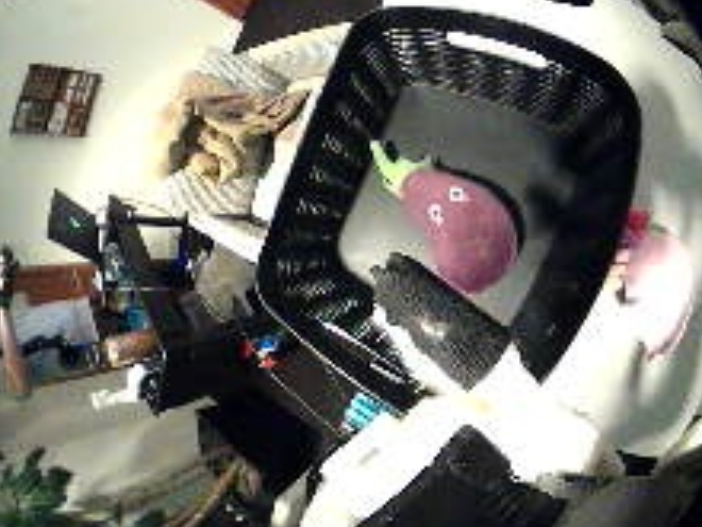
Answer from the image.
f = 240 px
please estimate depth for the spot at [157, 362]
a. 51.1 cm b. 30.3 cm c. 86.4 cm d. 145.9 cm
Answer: a.
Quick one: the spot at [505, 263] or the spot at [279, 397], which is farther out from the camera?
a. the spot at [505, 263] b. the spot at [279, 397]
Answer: b.
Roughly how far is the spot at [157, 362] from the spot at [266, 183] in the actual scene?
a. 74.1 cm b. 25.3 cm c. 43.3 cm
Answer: a.
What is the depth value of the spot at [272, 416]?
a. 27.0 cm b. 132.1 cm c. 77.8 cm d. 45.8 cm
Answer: b.
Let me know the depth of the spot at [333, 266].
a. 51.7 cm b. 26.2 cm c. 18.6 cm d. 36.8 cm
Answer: d.
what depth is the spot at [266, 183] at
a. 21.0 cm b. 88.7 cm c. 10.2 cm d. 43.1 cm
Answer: b.
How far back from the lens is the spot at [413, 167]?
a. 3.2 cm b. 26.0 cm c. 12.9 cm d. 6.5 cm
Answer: b.
